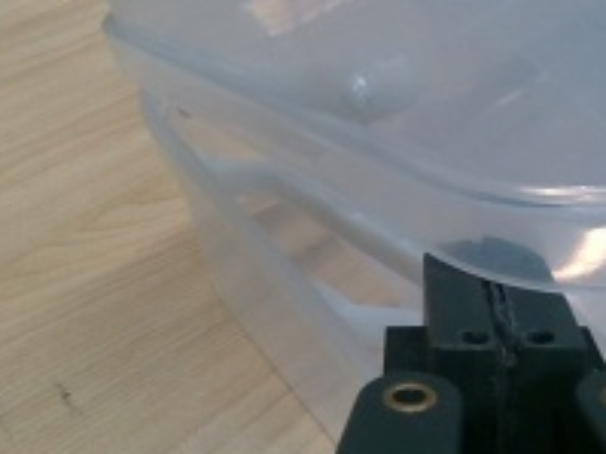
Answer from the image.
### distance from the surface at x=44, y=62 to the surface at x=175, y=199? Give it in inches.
4.4

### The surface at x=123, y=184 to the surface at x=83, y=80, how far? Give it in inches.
2.8

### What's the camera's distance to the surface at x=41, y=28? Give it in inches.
14.6

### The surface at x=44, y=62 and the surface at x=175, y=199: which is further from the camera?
surface at x=44, y=62

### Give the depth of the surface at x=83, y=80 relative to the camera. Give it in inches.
13.8

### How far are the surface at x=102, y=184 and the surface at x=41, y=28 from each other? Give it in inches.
4.4

